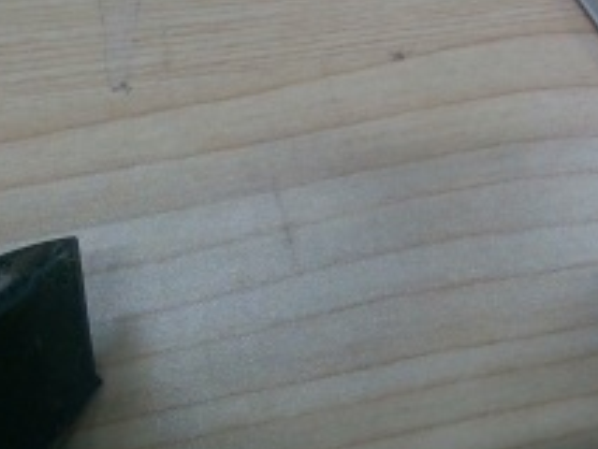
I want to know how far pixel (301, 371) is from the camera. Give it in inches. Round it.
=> It's 4 inches away.
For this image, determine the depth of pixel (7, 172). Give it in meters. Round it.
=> That's 0.12 meters.
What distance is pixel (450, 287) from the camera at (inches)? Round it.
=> About 4 inches from the camera.
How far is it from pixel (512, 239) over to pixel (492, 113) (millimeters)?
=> ~27 millimeters
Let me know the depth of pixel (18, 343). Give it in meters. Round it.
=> Approximately 0.07 meters.
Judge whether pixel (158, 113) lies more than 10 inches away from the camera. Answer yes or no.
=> no
